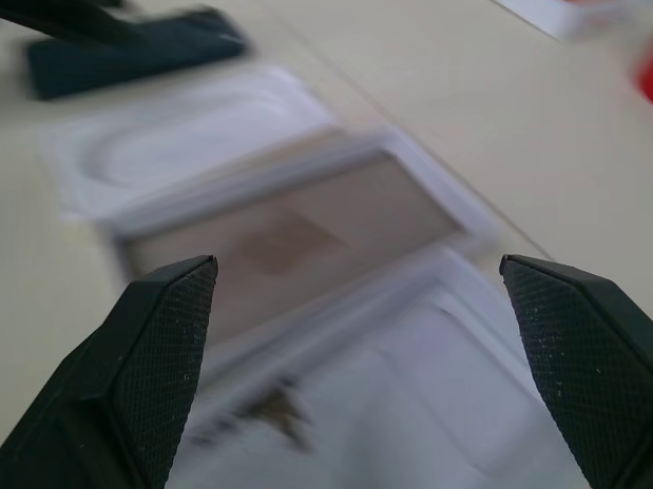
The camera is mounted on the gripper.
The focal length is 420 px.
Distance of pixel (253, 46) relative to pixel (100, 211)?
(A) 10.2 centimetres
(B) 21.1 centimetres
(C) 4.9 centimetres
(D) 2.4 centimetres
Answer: B
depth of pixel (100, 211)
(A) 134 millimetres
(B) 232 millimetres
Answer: B
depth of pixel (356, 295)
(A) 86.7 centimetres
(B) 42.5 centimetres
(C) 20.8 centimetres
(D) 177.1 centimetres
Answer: C
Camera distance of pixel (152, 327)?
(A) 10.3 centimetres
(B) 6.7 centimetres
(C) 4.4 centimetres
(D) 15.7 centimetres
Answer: B
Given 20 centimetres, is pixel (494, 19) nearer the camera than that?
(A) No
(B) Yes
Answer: A
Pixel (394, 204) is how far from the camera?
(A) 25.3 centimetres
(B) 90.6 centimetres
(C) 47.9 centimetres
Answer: A
